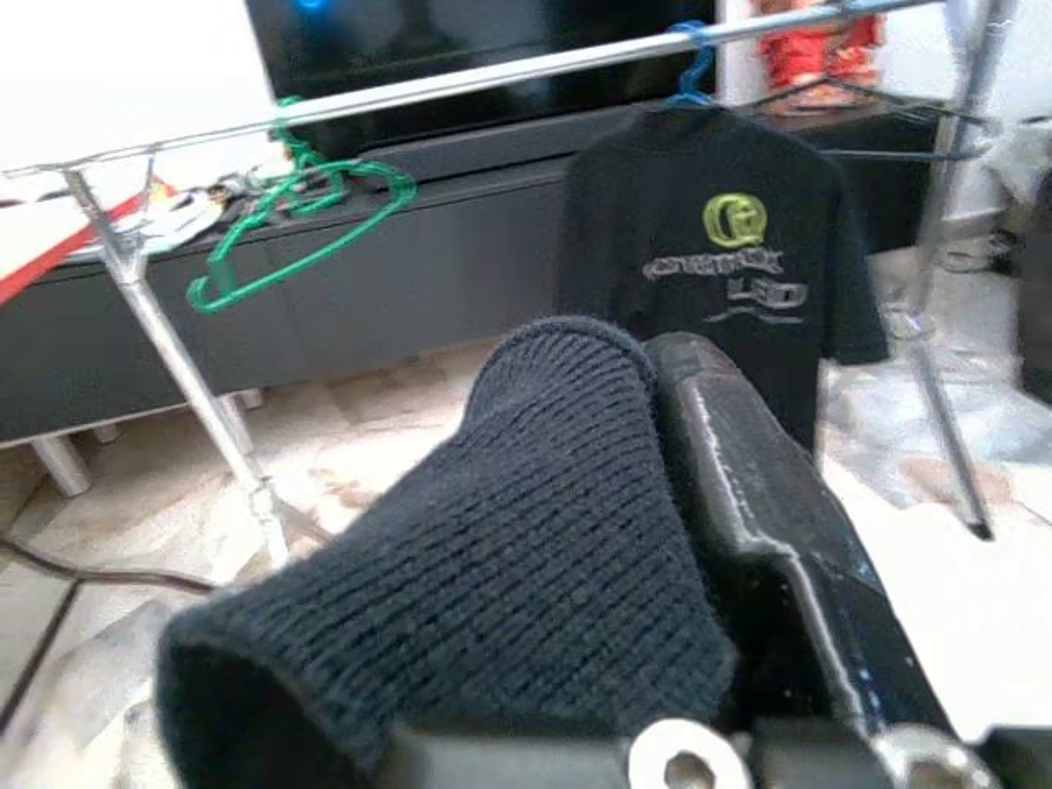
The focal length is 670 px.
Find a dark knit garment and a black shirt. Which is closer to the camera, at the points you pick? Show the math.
Dark knit garment: at (520, 579), depth ~ 6.8 cm
Black shirt: at (710, 226), depth ~ 80.7 cm
Compare the depths: 6.8 < 80.7
Closer to the camera: dark knit garment
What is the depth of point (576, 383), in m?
0.072
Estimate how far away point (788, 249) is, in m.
0.786
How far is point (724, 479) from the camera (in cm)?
6.8
